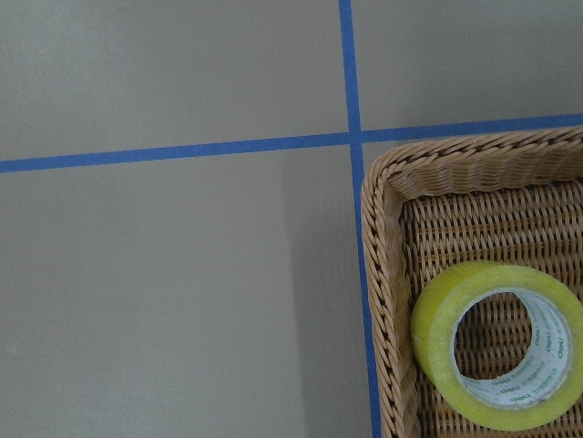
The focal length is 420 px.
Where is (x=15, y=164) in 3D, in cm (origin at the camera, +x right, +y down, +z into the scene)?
(-23.5, -4.8, 36.0)

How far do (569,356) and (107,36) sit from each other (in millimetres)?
433

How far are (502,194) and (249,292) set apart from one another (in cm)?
22.1

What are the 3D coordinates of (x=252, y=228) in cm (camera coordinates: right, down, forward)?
(-3.3, 0.7, 35.4)

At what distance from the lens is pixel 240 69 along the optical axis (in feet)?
1.164

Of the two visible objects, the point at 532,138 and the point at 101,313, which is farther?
the point at 101,313

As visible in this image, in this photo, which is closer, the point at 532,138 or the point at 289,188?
the point at 532,138

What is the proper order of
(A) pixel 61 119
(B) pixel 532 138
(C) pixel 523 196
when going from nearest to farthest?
(B) pixel 532 138, (C) pixel 523 196, (A) pixel 61 119

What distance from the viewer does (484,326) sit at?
340mm

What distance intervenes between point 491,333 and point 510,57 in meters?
0.227

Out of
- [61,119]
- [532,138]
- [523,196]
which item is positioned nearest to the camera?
[532,138]

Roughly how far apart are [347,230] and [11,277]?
29.0 centimetres

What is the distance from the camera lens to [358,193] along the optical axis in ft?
1.154

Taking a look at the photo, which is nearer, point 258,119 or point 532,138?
point 532,138

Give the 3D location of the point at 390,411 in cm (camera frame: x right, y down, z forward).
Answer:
(6.7, 13.0, 28.9)

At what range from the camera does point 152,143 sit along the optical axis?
14.05 inches

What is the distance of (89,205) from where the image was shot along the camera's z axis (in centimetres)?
35.9

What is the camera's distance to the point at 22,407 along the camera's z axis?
0.361 m

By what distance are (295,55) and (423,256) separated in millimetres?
197

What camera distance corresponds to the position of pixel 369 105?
352 mm

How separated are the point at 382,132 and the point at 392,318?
0.153 meters

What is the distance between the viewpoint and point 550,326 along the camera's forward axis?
0.306m

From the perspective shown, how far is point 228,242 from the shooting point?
355mm
